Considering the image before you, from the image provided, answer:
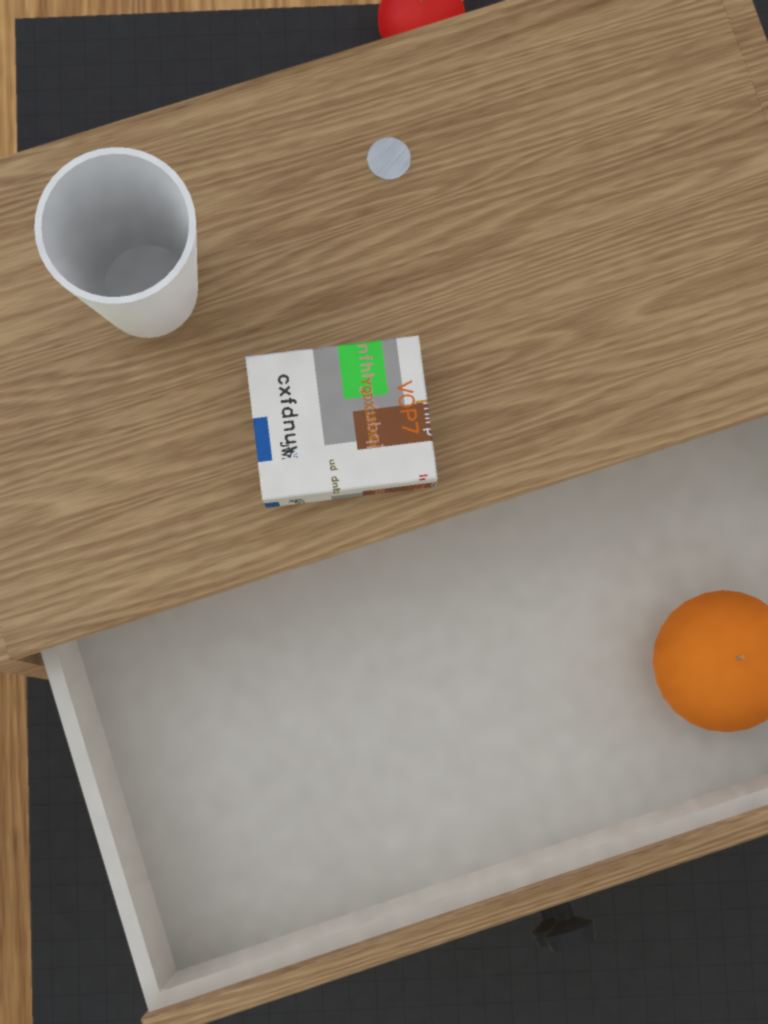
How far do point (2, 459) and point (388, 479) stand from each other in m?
0.198

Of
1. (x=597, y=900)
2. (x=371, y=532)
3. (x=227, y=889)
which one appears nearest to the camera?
(x=371, y=532)

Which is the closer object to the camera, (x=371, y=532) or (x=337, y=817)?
(x=371, y=532)

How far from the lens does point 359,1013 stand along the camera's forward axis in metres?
1.391

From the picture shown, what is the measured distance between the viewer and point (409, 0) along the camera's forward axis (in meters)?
1.432

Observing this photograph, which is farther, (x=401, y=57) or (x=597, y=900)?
(x=597, y=900)

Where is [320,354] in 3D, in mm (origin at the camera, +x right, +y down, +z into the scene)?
(-31, -78, 840)

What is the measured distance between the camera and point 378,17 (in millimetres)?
1459

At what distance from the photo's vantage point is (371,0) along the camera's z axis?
2.187 meters

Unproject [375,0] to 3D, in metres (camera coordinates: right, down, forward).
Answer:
(-0.011, -0.657, 2.187)

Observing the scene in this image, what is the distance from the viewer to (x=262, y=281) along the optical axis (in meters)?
0.875

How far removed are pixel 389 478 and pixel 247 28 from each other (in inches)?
31.22

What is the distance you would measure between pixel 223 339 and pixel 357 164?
4.54 inches

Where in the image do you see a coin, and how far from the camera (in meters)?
(389, 158), 0.882 meters

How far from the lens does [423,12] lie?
1.431 meters

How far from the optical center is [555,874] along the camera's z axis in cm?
87.1

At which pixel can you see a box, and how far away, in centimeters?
(341, 421), 83.6 centimeters

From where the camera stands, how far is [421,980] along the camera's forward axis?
1.395 metres

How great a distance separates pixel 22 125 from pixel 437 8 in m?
0.375
